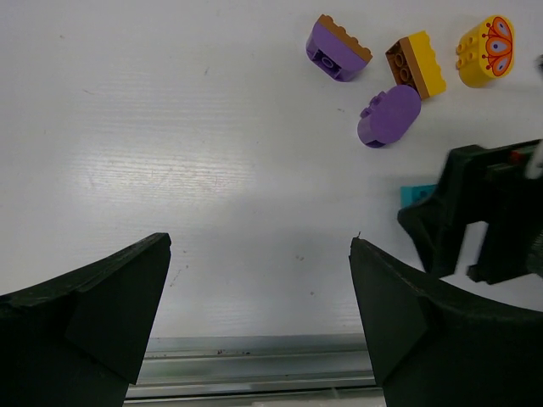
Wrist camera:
Based on this wrist cam shot, is the purple brick located at x=393, y=110 left of where the TCP is now?
Nope

From the fingertips, how far forward (along the gripper axis) is the purple brick located at x=393, y=110 (centimeters)? Tell me briefly.
The approach-axis offset between the TCP and the purple brick located at x=393, y=110 is 19.6 cm.

